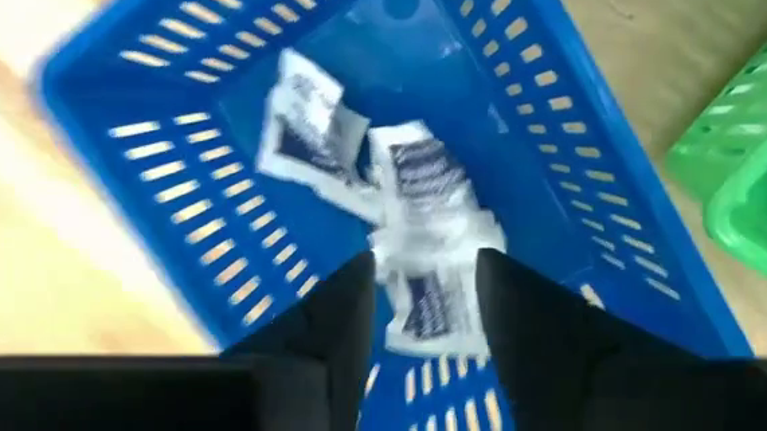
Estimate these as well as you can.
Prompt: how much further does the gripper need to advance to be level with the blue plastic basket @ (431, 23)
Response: The approach-axis offset between the TCP and the blue plastic basket @ (431, 23) is 54 millimeters.

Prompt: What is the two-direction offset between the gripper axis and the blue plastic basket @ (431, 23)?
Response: The in-plane displacement from the gripper axis to the blue plastic basket @ (431, 23) amounts to 5 millimeters to the right and 57 millimeters up.

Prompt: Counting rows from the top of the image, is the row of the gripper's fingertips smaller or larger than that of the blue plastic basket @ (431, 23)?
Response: The row number is larger for the gripper's fingertips.

